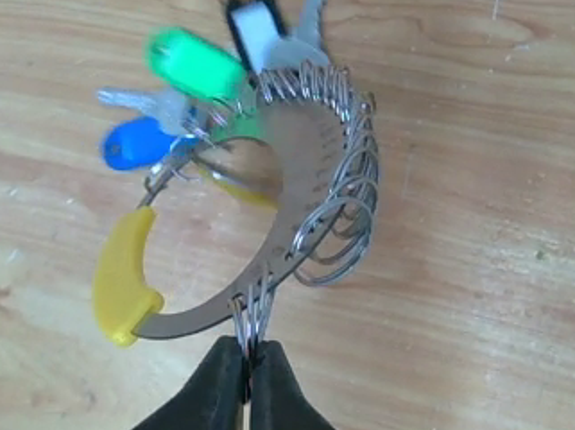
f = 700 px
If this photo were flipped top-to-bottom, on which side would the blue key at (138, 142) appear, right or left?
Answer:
left
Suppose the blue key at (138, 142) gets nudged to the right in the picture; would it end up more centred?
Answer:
yes
